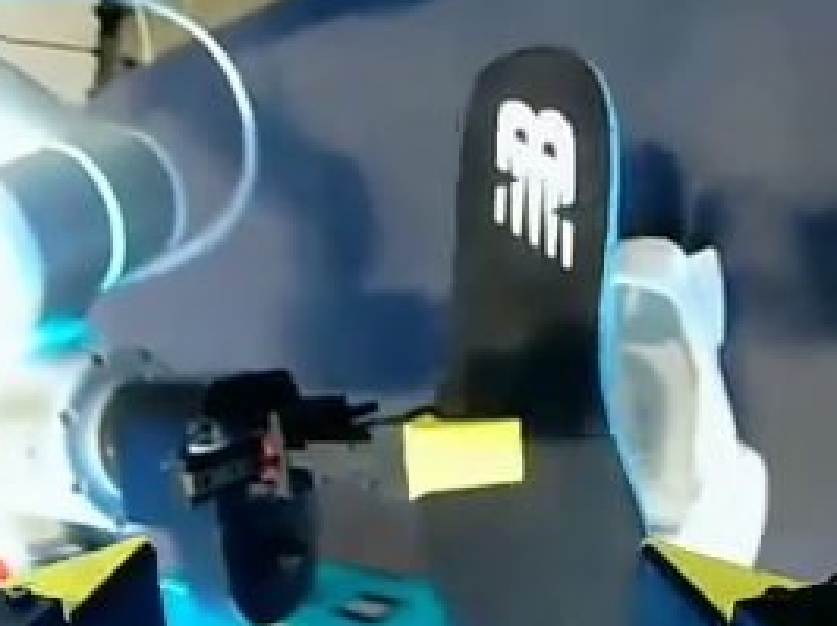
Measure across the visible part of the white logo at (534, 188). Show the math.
True size ≈ 4.9 cm
Edge pixels: (534, 111), (534, 250)
Size in the image = 250 - 111 = 139 px
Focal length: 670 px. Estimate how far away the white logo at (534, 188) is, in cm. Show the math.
Distance = focal length × true size / size in the image = 670 × 4.9 / 139 = 23.6 cm
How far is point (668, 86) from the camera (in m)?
0.475
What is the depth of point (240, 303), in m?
0.763
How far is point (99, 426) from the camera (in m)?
0.284
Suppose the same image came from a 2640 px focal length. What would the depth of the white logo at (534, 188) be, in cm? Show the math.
Distance = focal length × true size / size in the image = 2640 × 4.9 / 139 = 93.1 cm
